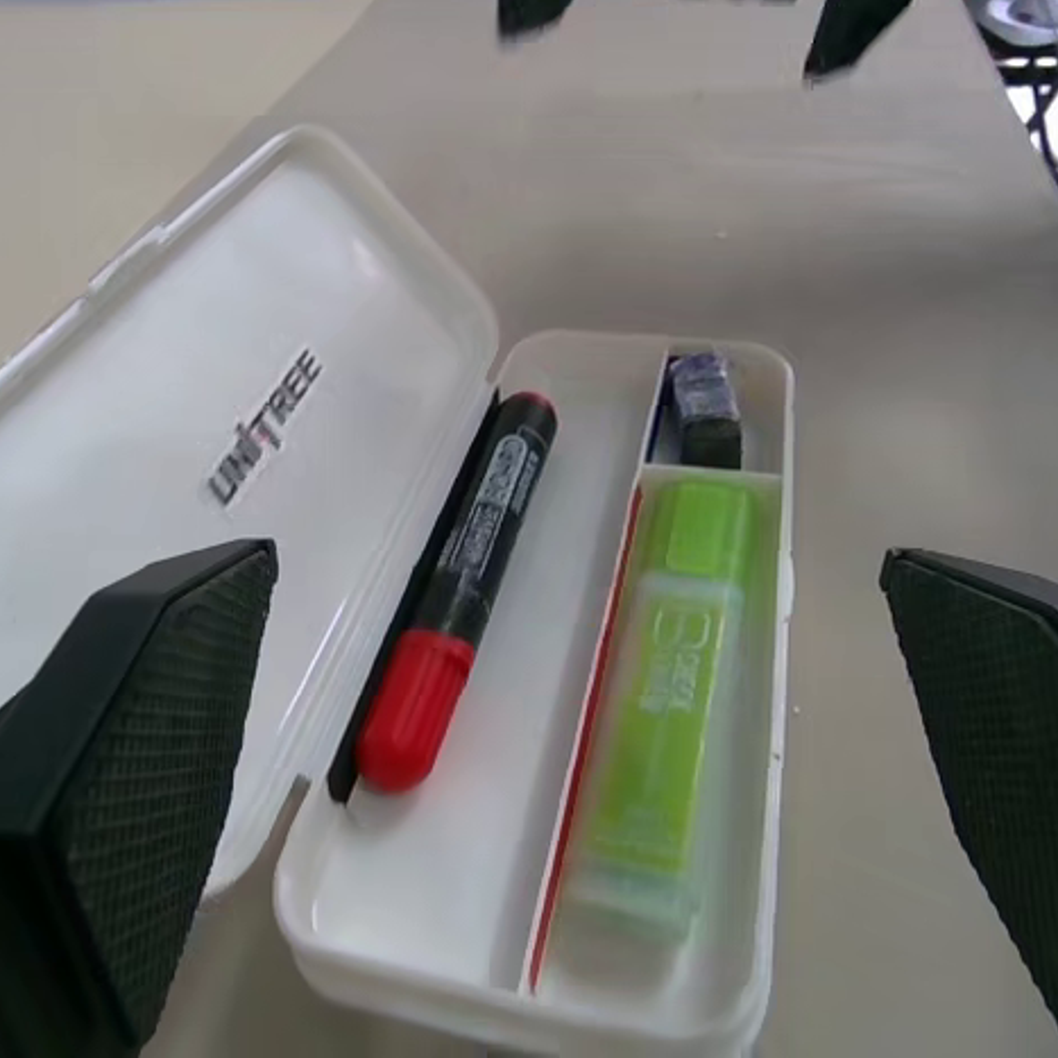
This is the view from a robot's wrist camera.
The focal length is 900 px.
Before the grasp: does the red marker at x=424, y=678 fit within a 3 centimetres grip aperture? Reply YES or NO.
YES
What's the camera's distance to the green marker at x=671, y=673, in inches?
7.4 inches
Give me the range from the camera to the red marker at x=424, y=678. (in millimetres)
190 millimetres
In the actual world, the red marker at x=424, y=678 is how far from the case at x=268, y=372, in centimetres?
8.2 centimetres
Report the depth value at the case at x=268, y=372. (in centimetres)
21.2 centimetres
